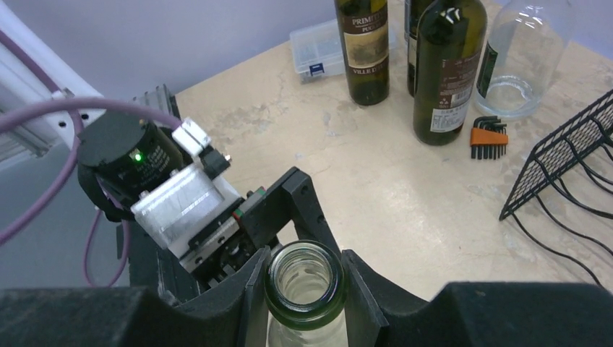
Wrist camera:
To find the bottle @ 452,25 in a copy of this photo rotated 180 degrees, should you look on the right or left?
left
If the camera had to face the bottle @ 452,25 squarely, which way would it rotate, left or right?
right
